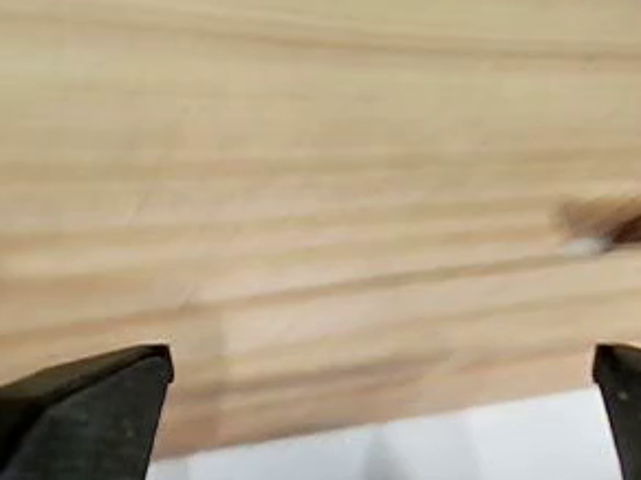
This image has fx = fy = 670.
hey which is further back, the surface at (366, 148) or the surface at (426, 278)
the surface at (366, 148)

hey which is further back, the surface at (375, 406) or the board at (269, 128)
the board at (269, 128)

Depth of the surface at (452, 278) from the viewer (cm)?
12.9cm

